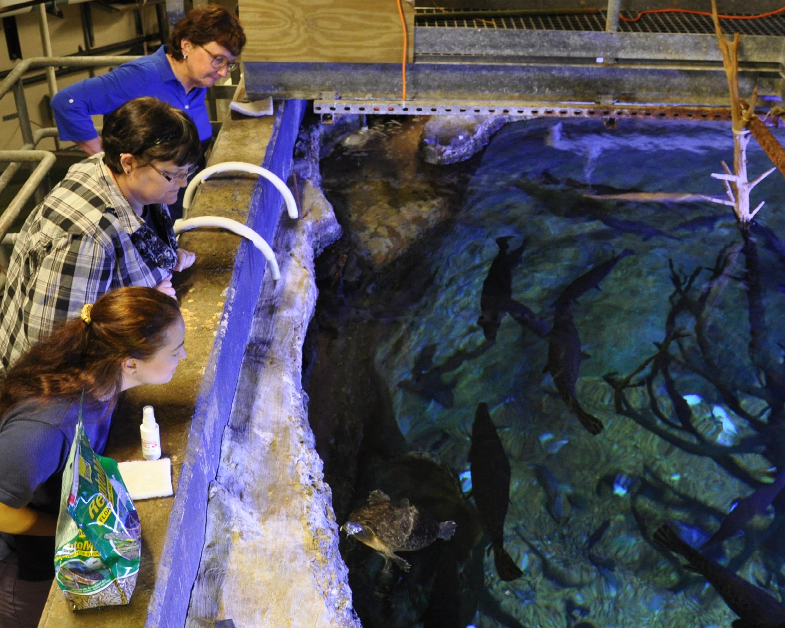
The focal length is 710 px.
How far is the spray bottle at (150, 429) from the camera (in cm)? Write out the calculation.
Edges: (147, 405), (152, 460)
Actual size ≈ 18.7 cm
Size in pixels = √((152 - 147)² + (460 - 405)²) = 55 px
Distance from the camera = focal length × actual size / size in pixels = 710 × 18.7 / 55 = 241.4 cm
